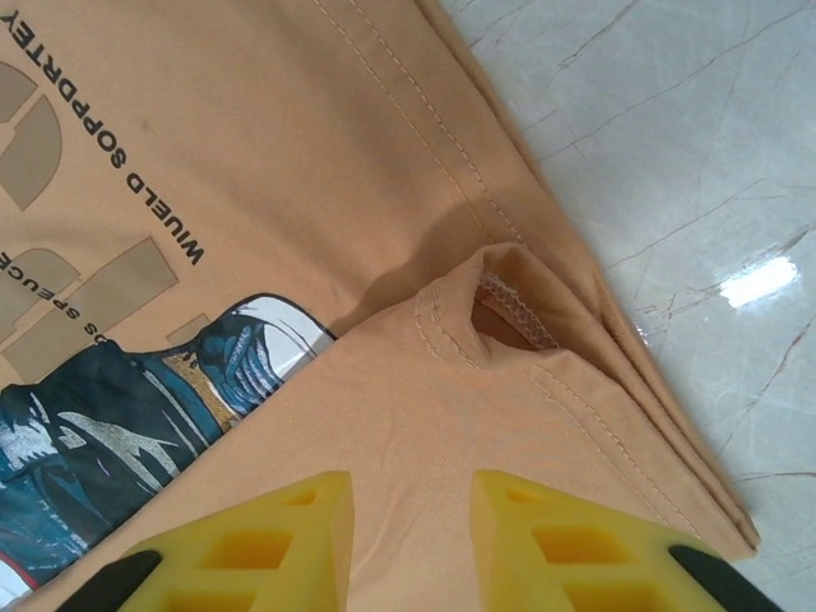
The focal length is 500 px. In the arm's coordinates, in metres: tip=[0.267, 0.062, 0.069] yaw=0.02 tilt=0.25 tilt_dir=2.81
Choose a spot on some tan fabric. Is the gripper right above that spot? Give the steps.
Tan fabric: at (423, 398)
Spot straight below the gripper: (457, 352)
Offset right in the image ≈ -0.009 m
Offset up in the image ≈ -0.017 m
Image right, in the arm's axes = (cos(yaw), sin(yaw)) = (cos(0.02), sin(0.02)) = (1.000, 0.020)
Image up, in the arm's axes = (-sin(yaw), cos(yaw)) = (-0.020, 1.000)
Move = offset right × image right + offset up × image up = -0.009 × (1.000, 0.020) + (-0.017) × (-0.020, 1.000) = (-0.009, -0.017) m
Goal = tip + move = (0.267, 0.062) + (-0.009, -0.017) = (0.258, 0.045) m
Distance to move = √((-0.009)² + (-0.017)²) = 0.019 m
Lined up (within 0.02 m)? 0.019 < 0.02, so yes
